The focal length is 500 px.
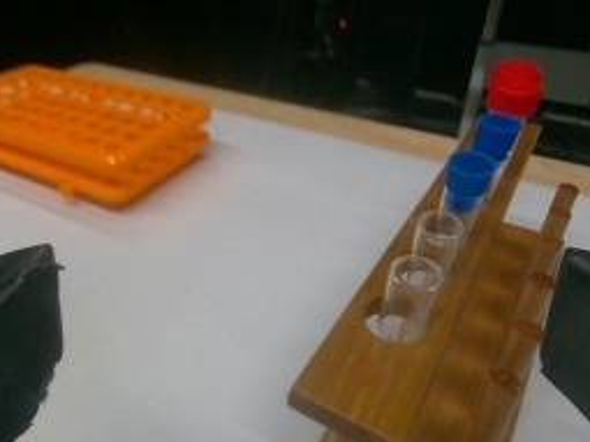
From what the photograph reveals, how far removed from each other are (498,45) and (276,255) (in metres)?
1.531

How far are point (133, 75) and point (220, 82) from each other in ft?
3.377

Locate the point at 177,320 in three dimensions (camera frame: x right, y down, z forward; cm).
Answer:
(-6.8, 5.7, 28.4)

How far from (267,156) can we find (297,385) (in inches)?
12.85

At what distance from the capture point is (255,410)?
237mm

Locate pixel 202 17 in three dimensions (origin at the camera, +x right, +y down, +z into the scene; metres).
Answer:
(-0.294, -0.642, 1.584)

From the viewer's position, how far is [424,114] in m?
2.136

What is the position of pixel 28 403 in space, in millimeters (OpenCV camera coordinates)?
(-41, 28, 73)

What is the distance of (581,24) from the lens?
1709 millimetres

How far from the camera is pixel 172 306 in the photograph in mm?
293

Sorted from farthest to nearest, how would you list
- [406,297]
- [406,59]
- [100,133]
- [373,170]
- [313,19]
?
[313,19] > [406,59] > [373,170] > [100,133] > [406,297]

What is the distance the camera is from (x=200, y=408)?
0.776 feet

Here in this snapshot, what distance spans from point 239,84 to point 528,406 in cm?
157.3

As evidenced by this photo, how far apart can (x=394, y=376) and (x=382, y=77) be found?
192.2 cm

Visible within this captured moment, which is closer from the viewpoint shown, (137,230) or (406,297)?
(406,297)

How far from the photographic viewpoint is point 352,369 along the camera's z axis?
155 mm

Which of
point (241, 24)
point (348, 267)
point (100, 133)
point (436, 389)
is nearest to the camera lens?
point (436, 389)

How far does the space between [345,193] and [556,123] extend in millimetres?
1940

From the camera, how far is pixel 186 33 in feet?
5.308

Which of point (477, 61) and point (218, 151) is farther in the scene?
point (477, 61)

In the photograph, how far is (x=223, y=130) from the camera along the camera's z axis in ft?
1.636

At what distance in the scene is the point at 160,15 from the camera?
160.0 centimetres
